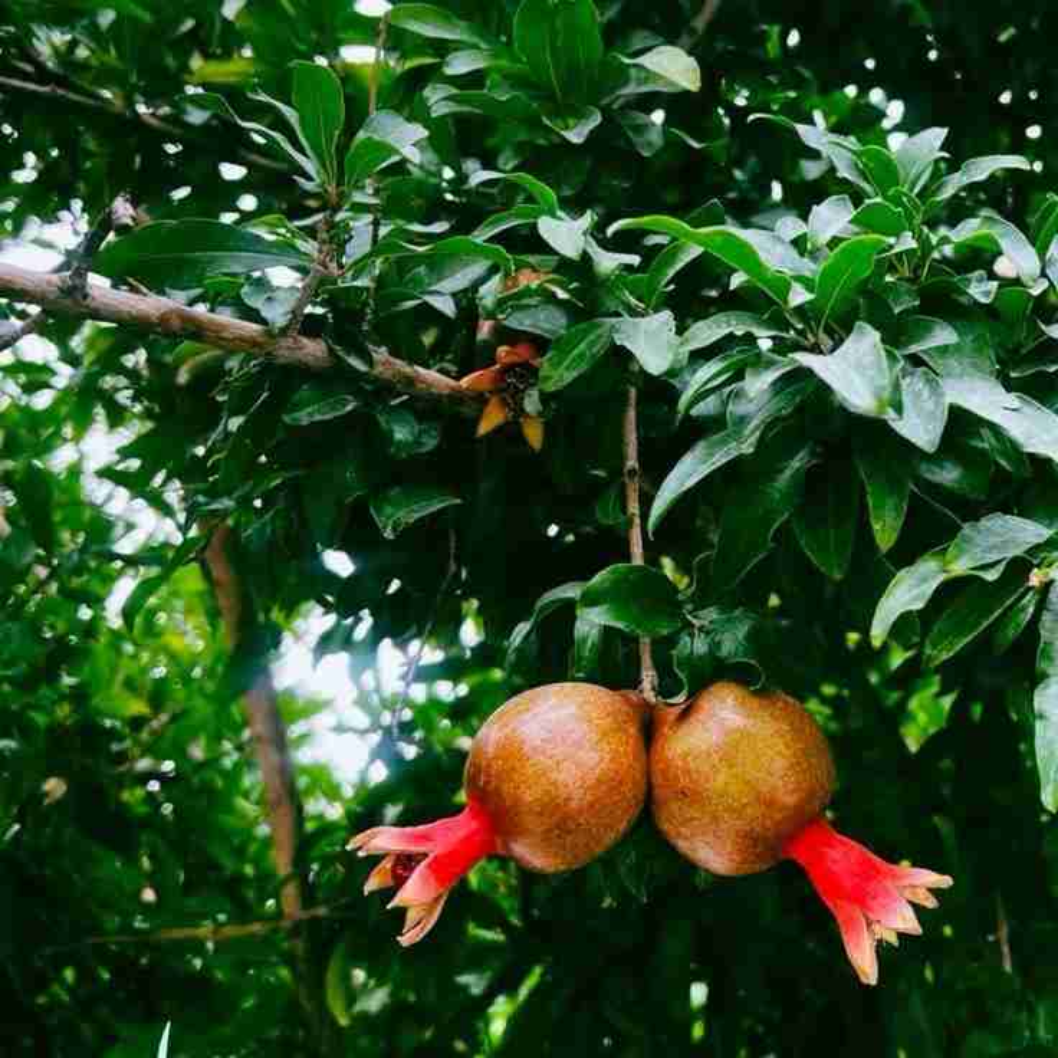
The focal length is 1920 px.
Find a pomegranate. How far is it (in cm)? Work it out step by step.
Position in the image: (774, 810)
Edges: (659, 709), (920, 930)
Span in pixels = √((920 − 659)² + (930 − 709)²) = 342 px
Real span ≈ 9.6 cm
Depth = focal length × real span ÷ span in pixels = 1920 × 9.6 ÷ 342 = 53.9 cm
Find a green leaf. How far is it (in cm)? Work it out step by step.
Position in the image: (193, 255)
Edges: (92, 260), (305, 255)
Span in pixels = √((305 − 92)² + (260 − 255)²) = 213 px
Real span ≈ 6.5 cm
Depth = focal length × real span ÷ span in pixels = 1920 × 6.5 ÷ 213 = 58.6 cm
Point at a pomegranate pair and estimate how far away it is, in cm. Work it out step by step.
Position in the image: (699, 804)
Edges: (354, 838), (949, 881)
Span in pixels = √((949 − 354)² + (881 − 838)²) = 597 px
Real span ≈ 16.7 cm
Depth = focal length × real span ÷ span in pixels = 1920 × 16.7 ÷ 597 = 53.7 cm
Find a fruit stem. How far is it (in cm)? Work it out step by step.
Position in the image: (636, 528)
Edges: (630, 384), (650, 703)
Span in pixels = √((650 − 630)² + (703 − 384)²) = 320 px
Real span ≈ 10.1 cm
Depth = focal length × real span ÷ span in pixels = 1920 × 10.1 ÷ 320 = 60.6 cm
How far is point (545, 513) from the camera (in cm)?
70.1
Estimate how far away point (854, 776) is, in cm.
83.4
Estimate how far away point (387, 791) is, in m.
0.847
